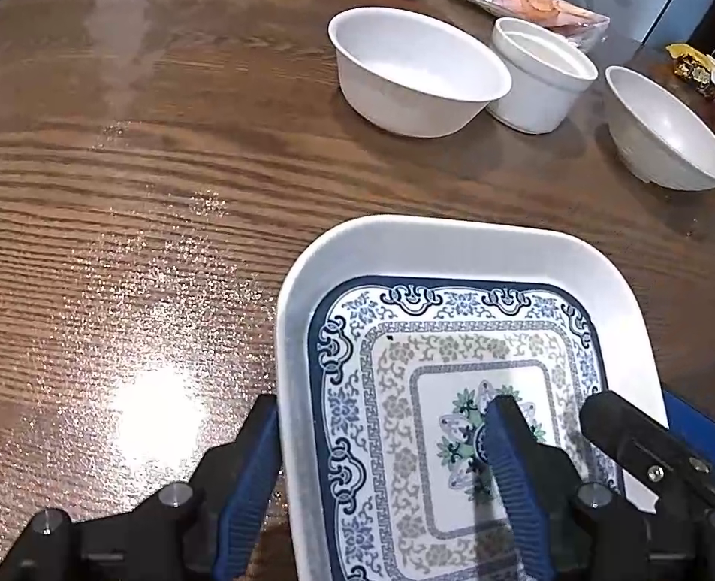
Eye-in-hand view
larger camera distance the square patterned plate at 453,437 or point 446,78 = point 446,78
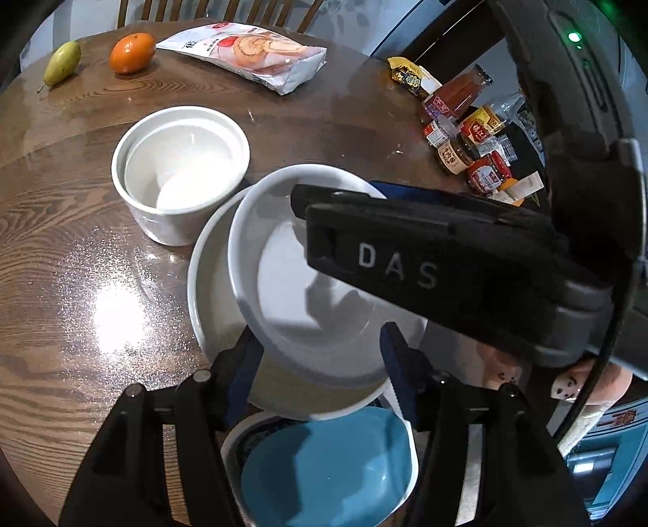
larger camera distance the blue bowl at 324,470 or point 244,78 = point 244,78
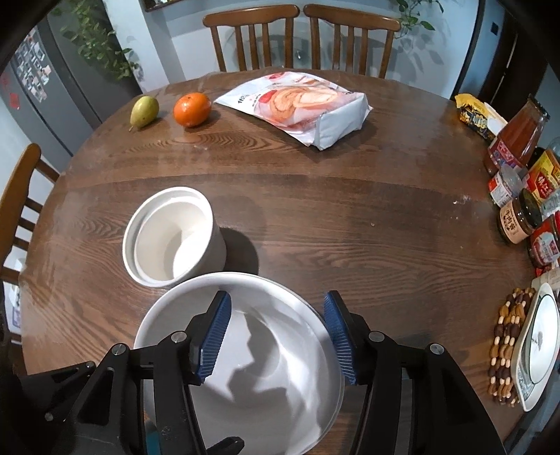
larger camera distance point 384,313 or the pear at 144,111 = pear at 144,111
